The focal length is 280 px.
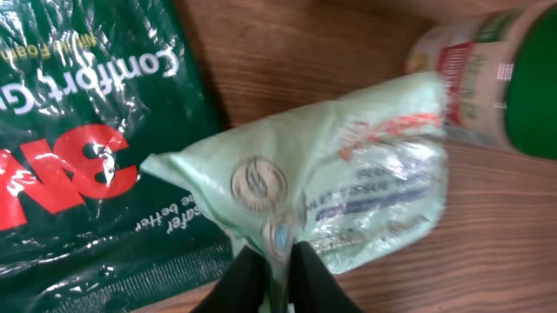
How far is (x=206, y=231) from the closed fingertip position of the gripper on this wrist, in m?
0.049

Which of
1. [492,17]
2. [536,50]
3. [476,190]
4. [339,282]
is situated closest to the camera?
[536,50]

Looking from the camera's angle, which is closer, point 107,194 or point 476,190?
point 107,194

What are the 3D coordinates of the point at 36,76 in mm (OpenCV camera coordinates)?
(-85, -28, 97)

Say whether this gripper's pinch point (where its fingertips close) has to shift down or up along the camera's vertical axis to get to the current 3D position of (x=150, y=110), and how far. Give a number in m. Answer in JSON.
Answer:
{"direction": "up", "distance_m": 0.052}

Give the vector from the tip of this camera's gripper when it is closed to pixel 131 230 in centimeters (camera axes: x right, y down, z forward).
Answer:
(-6.2, -0.2, 2.4)

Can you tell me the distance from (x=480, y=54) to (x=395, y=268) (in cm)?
15.6

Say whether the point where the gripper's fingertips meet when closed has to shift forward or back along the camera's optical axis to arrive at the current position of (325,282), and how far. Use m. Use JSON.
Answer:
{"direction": "back", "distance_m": 0.029}

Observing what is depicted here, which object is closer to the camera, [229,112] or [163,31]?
[163,31]

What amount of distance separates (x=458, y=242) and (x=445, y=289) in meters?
0.046

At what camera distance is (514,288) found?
0.285 metres

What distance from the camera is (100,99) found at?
10.6 centimetres

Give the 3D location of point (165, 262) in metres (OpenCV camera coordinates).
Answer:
(-0.051, 0.048, 0.127)

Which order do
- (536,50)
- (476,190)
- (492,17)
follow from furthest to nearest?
(476,190) → (492,17) → (536,50)

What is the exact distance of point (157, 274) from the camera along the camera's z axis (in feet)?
0.416

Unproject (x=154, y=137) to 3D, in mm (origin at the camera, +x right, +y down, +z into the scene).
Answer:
(-52, -8, 116)

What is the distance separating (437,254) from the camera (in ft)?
0.740

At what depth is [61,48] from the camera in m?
0.098

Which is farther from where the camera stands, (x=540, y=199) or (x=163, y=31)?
(x=540, y=199)

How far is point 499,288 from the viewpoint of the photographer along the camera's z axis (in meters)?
0.275

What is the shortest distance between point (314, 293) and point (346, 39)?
0.133 m

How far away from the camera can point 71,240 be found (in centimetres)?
11.2

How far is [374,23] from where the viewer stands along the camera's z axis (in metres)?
0.155

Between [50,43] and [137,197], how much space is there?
0.063m

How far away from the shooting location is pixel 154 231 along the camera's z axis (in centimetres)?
12.3

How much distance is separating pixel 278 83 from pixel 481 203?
20.2 centimetres

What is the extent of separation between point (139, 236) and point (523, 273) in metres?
0.359
